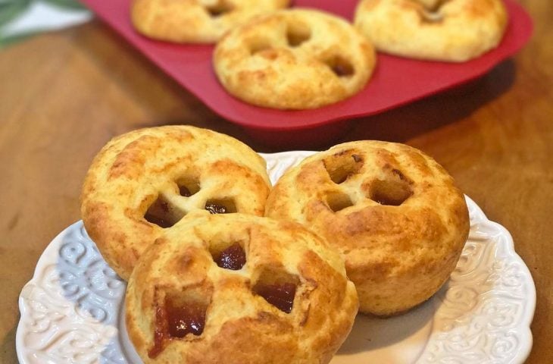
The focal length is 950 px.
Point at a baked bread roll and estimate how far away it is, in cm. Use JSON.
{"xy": [379, 218], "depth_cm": 35.3}
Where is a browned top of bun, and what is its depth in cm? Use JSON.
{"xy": [161, 186], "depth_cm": 38.0}
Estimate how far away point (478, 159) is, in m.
0.479
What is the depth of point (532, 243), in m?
0.420
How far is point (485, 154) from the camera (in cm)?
48.3
